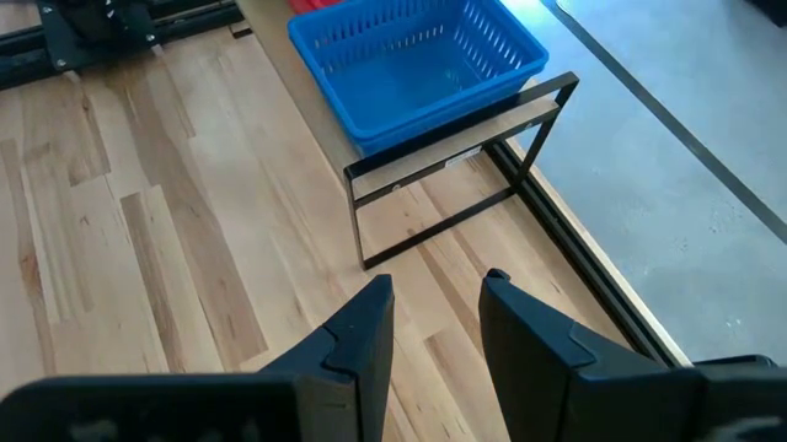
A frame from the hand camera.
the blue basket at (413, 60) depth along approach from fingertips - 28 cm
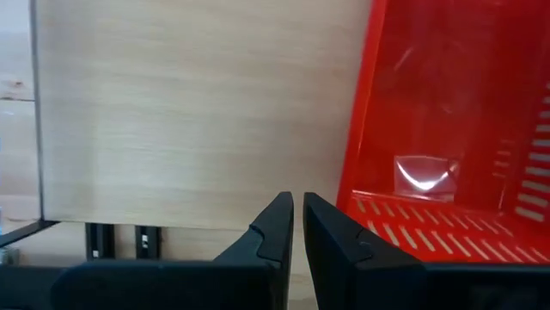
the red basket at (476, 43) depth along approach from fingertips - 8 cm
